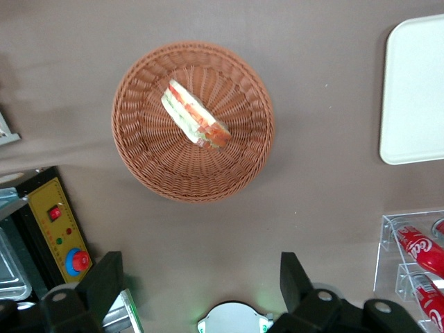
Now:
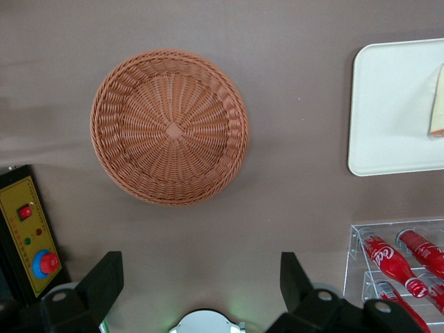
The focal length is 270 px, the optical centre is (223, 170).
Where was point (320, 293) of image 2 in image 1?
on the gripper
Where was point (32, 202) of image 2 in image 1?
[60, 203]
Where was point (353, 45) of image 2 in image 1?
[387, 22]
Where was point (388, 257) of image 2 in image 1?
[425, 249]
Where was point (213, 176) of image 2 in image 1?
[237, 171]
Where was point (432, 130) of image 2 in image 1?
out of view
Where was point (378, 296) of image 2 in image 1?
[414, 289]
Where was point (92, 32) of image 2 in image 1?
[108, 28]
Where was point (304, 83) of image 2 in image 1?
[331, 68]
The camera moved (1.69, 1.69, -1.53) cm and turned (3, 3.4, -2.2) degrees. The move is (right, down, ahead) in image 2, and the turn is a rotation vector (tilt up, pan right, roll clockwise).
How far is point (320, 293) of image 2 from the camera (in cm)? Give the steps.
In image 1: it moves with the camera, so can't triangulate
Depth by eye: about 10.6 cm
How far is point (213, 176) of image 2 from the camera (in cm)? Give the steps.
In image 1: (237, 171)
Lens distortion: small
Corrected for the turn = (237, 171) rotated by (-3, -3.4, 2.2) degrees = (221, 185)
Shift in y = 185 - 176 = 9 px, too small to triangulate
Depth by eye: about 55.2 cm
